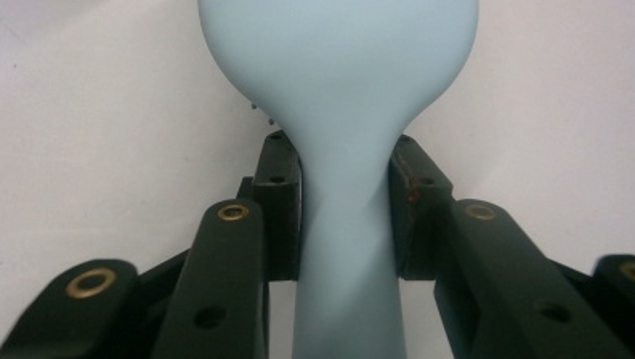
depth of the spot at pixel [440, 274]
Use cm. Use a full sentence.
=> The distance from the camera to the spot at pixel [440, 274] is 8.1 centimetres.
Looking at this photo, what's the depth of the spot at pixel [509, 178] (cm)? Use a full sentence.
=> In this image, the depth of the spot at pixel [509, 178] is roughly 14.6 centimetres.
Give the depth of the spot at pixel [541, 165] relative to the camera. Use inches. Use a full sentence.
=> The camera is separated from the spot at pixel [541, 165] by 5.9 inches.
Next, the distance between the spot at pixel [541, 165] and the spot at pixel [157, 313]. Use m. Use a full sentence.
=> Measured in 3D, the distance from the spot at pixel [541, 165] to the spot at pixel [157, 313] is 0.155 metres.
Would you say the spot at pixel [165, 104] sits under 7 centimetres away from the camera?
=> no
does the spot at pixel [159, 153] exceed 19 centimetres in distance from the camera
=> no
